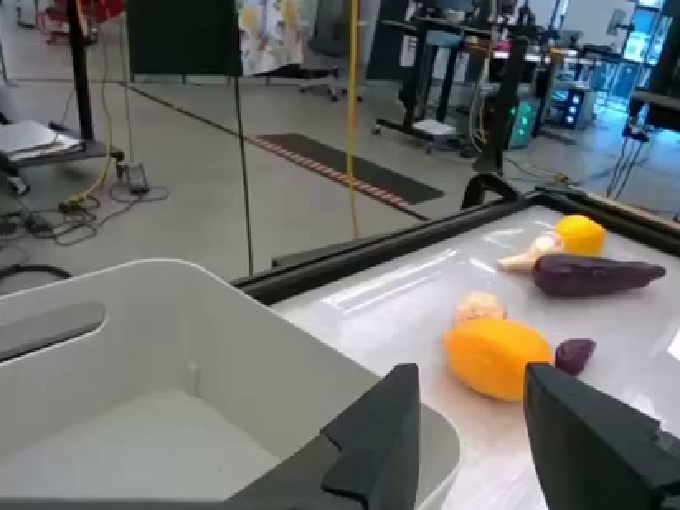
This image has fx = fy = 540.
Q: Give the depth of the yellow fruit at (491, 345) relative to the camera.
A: roughly 348 millimeters
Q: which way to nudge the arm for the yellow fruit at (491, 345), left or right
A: right
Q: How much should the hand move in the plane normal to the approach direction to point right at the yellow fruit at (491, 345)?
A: right: 35 millimeters / down: 90 millimeters
